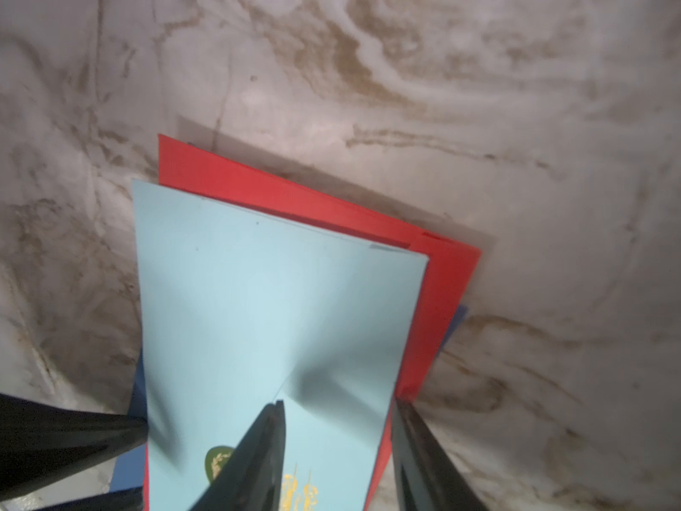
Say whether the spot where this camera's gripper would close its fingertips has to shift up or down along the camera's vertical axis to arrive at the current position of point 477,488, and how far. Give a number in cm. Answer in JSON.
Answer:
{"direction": "down", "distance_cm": 2.1}

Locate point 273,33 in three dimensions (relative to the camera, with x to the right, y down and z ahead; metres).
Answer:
(-0.020, -0.063, 0.086)

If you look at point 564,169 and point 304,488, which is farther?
point 304,488

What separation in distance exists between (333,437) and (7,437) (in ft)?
0.406

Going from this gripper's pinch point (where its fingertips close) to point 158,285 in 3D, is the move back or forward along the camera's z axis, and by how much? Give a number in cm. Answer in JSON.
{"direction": "forward", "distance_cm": 2.0}

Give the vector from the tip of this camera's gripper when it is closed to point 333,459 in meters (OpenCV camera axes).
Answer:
(-0.003, 0.020, 0.011)

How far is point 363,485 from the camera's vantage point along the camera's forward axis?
0.105m

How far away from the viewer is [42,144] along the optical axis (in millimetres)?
129

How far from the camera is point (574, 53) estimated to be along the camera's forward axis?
66 millimetres

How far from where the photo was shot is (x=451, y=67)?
7.4 cm

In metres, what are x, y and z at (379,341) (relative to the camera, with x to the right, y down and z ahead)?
(0.012, 0.025, 0.090)

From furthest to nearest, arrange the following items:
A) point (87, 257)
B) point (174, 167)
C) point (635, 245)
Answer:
point (87, 257)
point (174, 167)
point (635, 245)

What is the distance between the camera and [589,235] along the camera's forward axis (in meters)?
0.072

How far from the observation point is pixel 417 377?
0.092 metres

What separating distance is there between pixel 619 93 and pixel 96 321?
0.212 metres

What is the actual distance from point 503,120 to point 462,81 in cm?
1.4

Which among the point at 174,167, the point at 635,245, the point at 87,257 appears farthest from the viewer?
the point at 87,257

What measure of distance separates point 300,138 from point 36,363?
0.689 feet

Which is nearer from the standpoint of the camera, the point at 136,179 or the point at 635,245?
the point at 635,245

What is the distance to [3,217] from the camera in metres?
0.151

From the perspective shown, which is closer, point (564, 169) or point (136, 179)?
point (564, 169)

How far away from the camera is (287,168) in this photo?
94 mm

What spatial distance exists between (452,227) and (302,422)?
3.30 inches

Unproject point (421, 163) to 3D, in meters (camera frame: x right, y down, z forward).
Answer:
(0.023, -0.024, 0.081)

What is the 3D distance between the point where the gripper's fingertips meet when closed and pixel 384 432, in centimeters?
1.6

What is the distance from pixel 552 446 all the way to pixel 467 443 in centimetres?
2.3

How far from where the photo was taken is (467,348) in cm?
8.7
